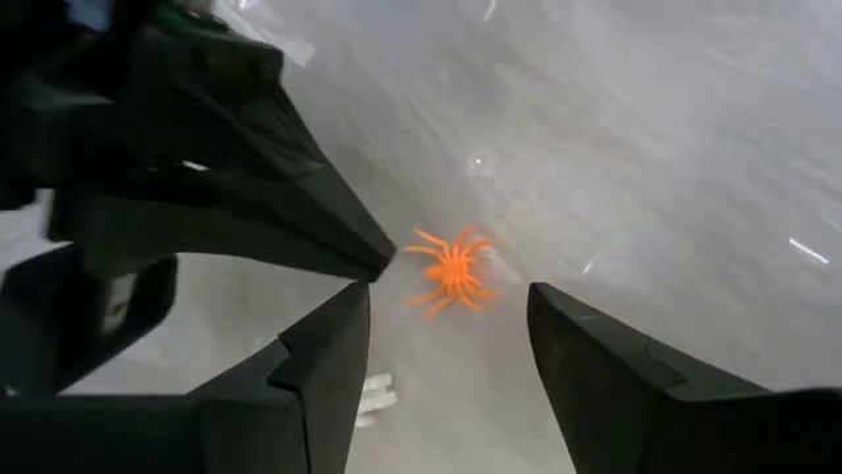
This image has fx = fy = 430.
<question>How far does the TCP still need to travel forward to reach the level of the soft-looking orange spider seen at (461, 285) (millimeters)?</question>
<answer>~33 mm.</answer>
